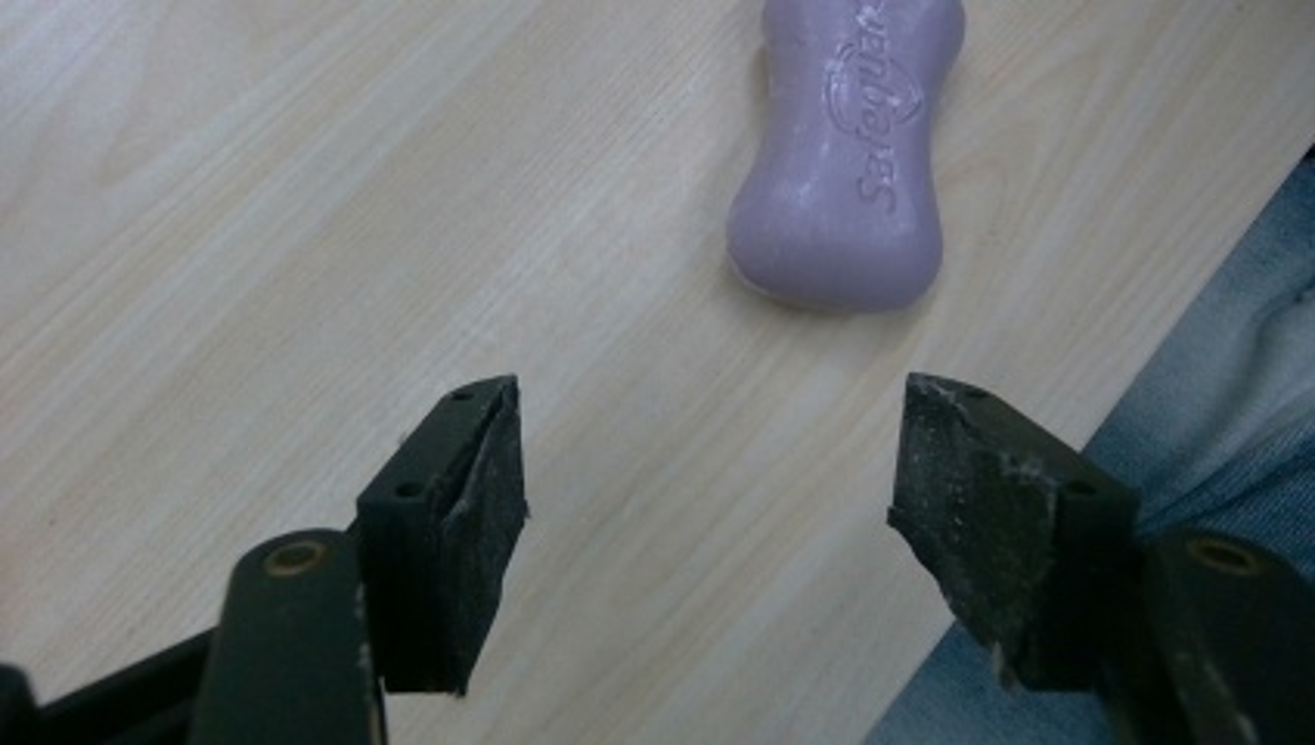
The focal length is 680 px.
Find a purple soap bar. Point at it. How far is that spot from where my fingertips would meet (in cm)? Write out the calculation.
Where the fingertips would meet: pixel (715, 417), depth ≈ 11.4 cm
Purple soap bar: pixel (832, 209), depth ≈ 14.9 cm
Forward = object depth − fingertip depth = 14.9 − 11.4 = 3.5 cm
Right of the fingertips ≈ 2.9 cm
Down from the fingertips ≈ -4.4 cm
Total distance = √(forward² + right² + down²) = √(3.5² + 2.9² + (-4.4)²) = 6.3 cm
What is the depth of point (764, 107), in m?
0.187
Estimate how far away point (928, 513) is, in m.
0.092
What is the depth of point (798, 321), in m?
0.176
